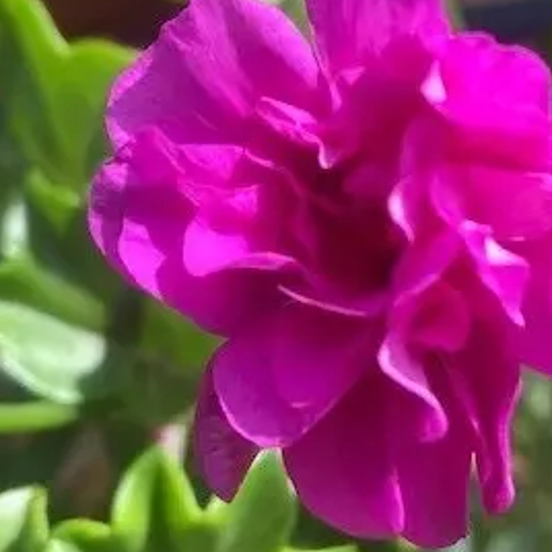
<question>How far into the scene is the flower cluster at (x=425, y=215), counting from the camera? Round it. Reply in plain English.</question>
<answer>From the viewpoint of this photo, the flower cluster at (x=425, y=215) is 28 cm away.</answer>
<question>How far apart, point to point, are the flower petal at (x=215, y=69) and the flower cluster at (x=425, y=215)? Round it. Reply in plain English.</question>
<answer>The real-world distance between the flower petal at (x=215, y=69) and the flower cluster at (x=425, y=215) is approximately 3 cm.</answer>
